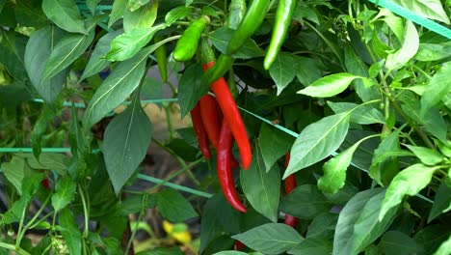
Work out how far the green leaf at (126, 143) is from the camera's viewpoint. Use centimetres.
137.3 centimetres
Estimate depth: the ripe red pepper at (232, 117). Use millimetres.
1332 millimetres
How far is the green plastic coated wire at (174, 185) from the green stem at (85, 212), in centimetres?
31.0 centimetres
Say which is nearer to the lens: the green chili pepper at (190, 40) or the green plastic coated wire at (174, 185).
the green chili pepper
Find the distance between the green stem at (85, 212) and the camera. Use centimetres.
150.7 centimetres
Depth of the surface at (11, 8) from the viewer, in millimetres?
1414 millimetres
